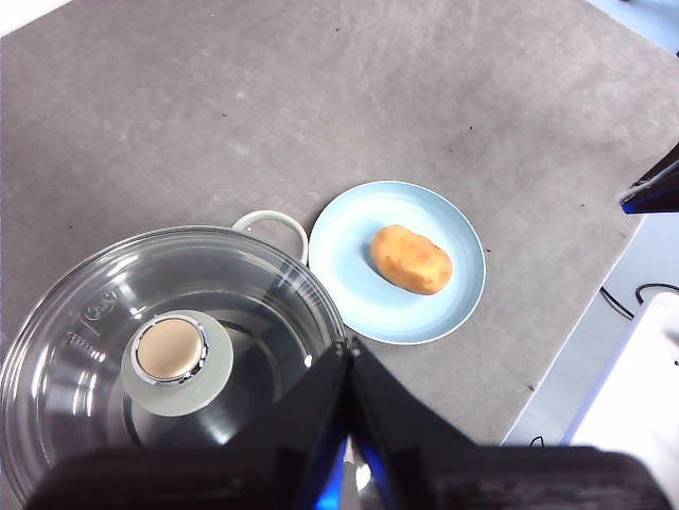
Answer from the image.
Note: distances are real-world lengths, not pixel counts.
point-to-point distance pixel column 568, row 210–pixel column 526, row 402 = 25.6 cm
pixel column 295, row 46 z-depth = 68.6 cm
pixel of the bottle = No bottle in this image
